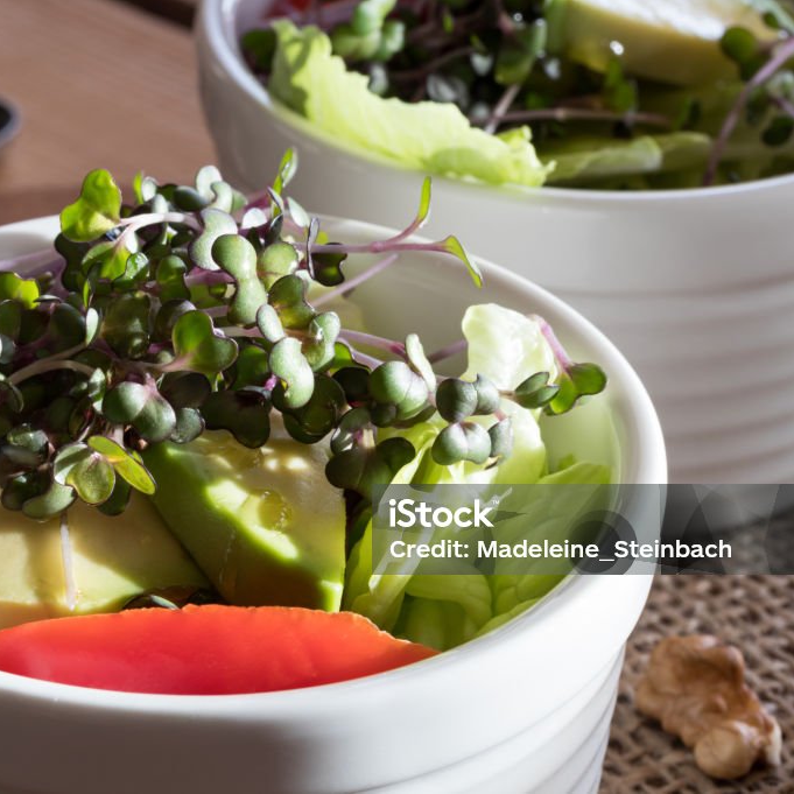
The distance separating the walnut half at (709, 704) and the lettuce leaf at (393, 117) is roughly 89 millimetres.
